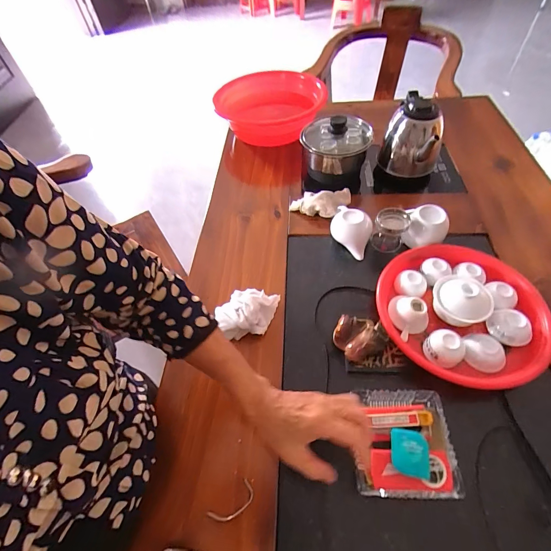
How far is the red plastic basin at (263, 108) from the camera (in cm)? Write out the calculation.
Endpoints: (212, 102), (326, 102)
Real size ≈ 33.8 cm
Apparent size = 326 - 212 = 114 px
Focal length ≈ 310 px
Depth = focal length * real size / apparent size = 310 * 33.8 / 114 = 91.9 cm
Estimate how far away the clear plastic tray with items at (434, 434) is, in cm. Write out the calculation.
Endpoints: (409, 390), (409, 498)
Real size ≈ 13.9 cm
Apparent size = 498 - 390 = 108 px
Depth = focal length * real size / apparent size = 310 * 13.9 / 108 = 39.9 cm
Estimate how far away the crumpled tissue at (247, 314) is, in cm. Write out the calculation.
Endpoints: (214, 311), (276, 311)
Real size ≈ 10.3 cm
Apparent size = 276 - 214 = 62 px
Depth = focal length * real size / apparent size = 310 * 10.3 / 62 = 51.5 cm
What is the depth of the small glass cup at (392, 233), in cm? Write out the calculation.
Endpoints: (390, 207), (390, 253)
Real size ≈ 9.0 cm
Apparent size = 253 - 207 = 46 px
Depth = focal length * real size / apparent size = 310 * 9.0 / 46 = 60.7 cm
